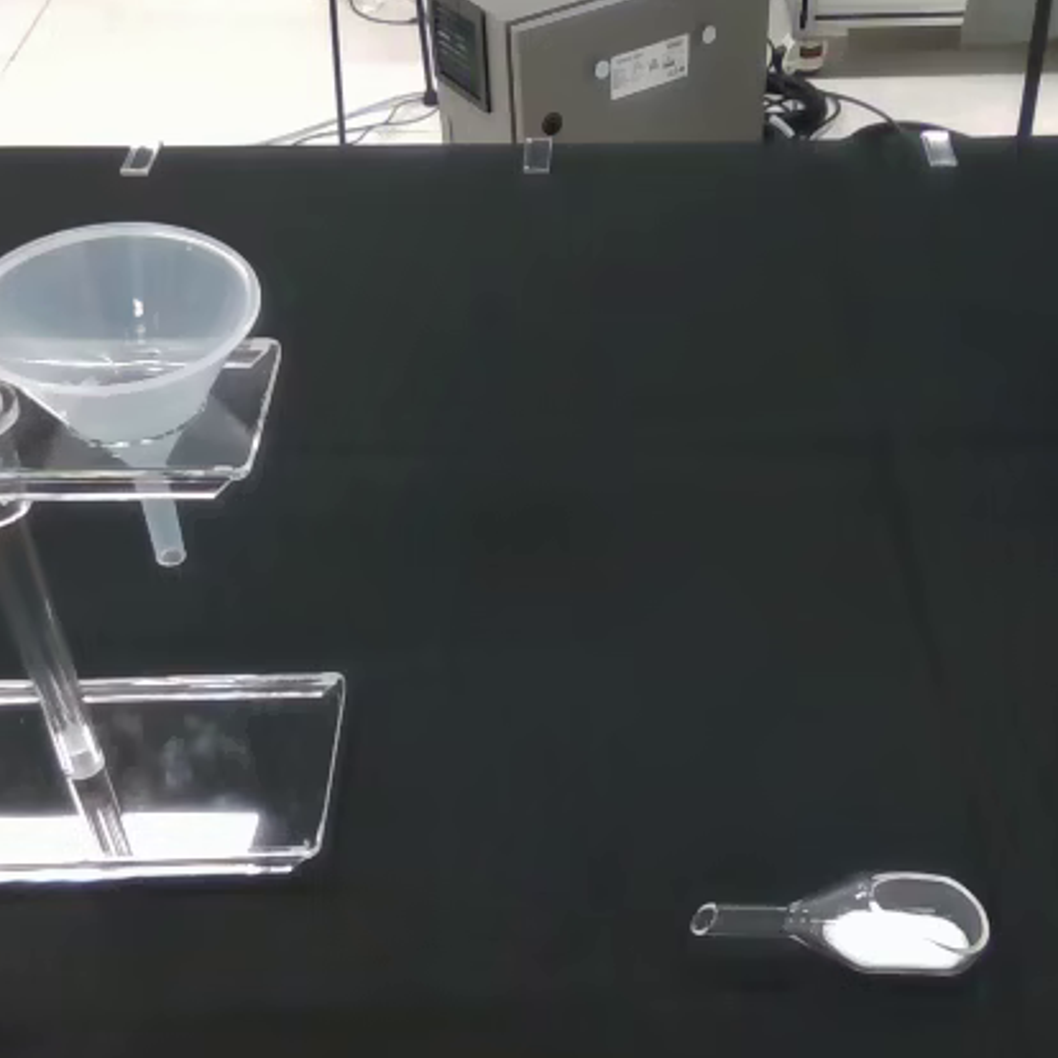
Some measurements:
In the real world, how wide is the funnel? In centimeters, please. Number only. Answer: 7.7
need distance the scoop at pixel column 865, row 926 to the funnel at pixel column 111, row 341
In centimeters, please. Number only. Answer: 33.7
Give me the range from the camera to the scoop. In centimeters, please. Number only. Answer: 57.5
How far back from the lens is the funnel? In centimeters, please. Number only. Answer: 52.0
